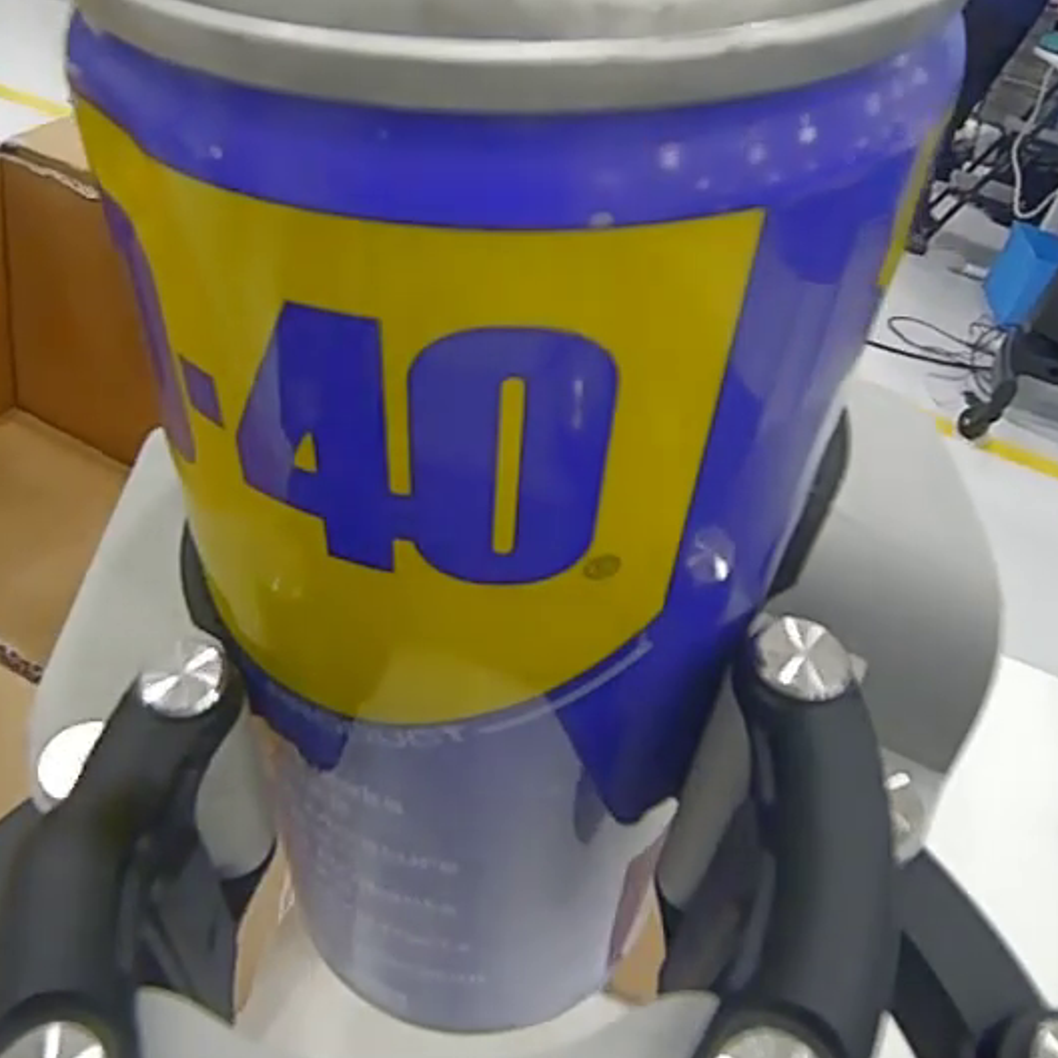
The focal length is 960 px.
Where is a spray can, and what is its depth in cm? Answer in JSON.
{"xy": [517, 33], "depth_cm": 5.4}
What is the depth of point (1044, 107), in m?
3.38
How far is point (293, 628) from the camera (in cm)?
8.6
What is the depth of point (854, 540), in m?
0.10
